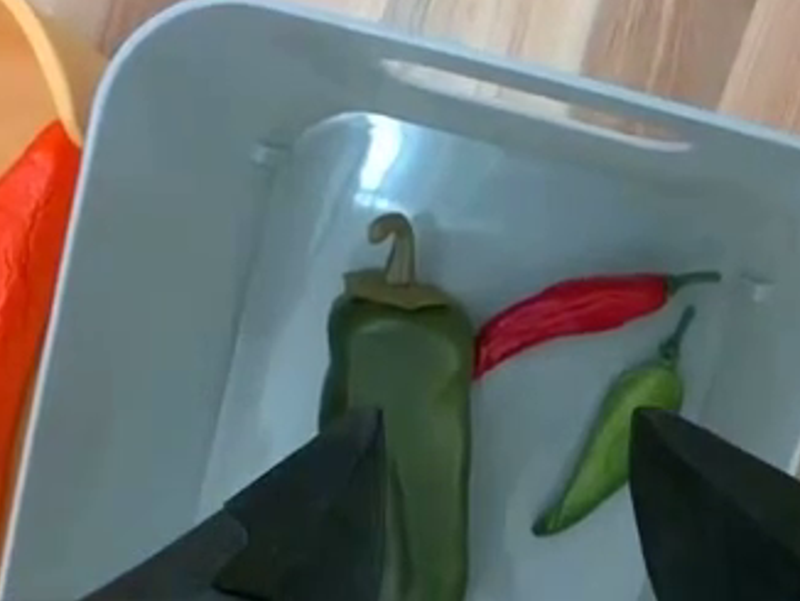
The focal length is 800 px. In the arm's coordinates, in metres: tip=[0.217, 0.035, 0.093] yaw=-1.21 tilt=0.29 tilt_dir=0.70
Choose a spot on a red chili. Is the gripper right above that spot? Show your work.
Red chili: at (575, 312)
Spot straight below the gripper: (513, 358)
Gap right in the image ≈ 0.015 m
Gap up in the image ≈ 0.011 m
Image right, in the arm's axes = (cos(yaw), sin(yaw)) = (cos(-1.21), sin(-1.21)) = (0.353, -0.936)
Image up, in the arm's axes = (-sin(yaw), cos(yaw)) = (0.936, 0.353)
Move = gap right × image right + gap up × image up = 0.015 × (0.353, -0.936) + 0.011 × (0.936, 0.353) = (0.016, -0.010) m
Goal = tip + move = (0.217, 0.035) + (0.016, -0.010) = (0.233, 0.025) m
Distance to move = √(0.016² + (-0.010)²) = 0.019 m
Lined up (within 0.02 m)? 0.019 < 0.02, so yes
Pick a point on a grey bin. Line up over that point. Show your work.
Grey bin: at (256, 131)
Spot straight below the gripper: (513, 358)
Gap right in the image ≈ -0.061 m
Gap up in the image ≈ 0.056 m
Image right, in the arm's axes = (cos(yaw), sin(yaw)) = (cos(-1.21), sin(-1.21)) = (0.353, -0.936)
Image up, in the arm's axes = (-sin(yaw), cos(yaw)) = (0.936, 0.353)
Move = gap right × image right + gap up × image up = -0.061 × (0.353, -0.936) + 0.056 × (0.936, 0.353) = (0.031, 0.077) m
Goal = tip + move = (0.217, 0.035) + (0.031, 0.077) = (0.248, 0.112) m
Distance to move = √(0.031² + 0.077²) = 0.083 m
Lined up before moving (within 0.02 m)? 0.083 ≥ 0.02, so no
